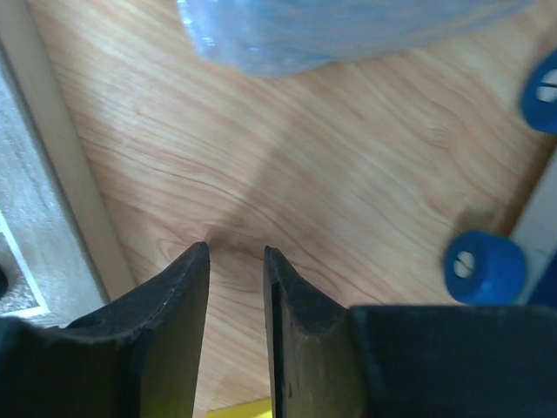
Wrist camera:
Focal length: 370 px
Which is nearer to us in this shot, the spot at <56, 42> or the spot at <174, 390>?
the spot at <174, 390>
So is the spot at <371, 91> further from the camera than 300 millimetres, would you say?
nope
At what distance from the camera does the spot at <528, 204> appear in millimeters? A rough figure will do. Say it as you would aloud.
one hundred forty-seven millimetres
What's the distance to the spot at <325, 344> from the camera position in millimeters? A rough figure will do. Say it as you would aloud.
forty-five millimetres
Checking: how far is the spot at <432, 138> from my camera right now in millimeters? A rough figure will do. Say it as you would aloud.
one hundred thirty-seven millimetres
What depth does the camera see the spot at <132, 58> at in millimeters? A rough figure will do. Say it as you would aloud.
one hundred twenty-five millimetres
For the log: distance between the spot at <174, 390> and the spot at <132, 58> in millimeters? A rough figure will do. Say it as you would aloud.
one hundred six millimetres
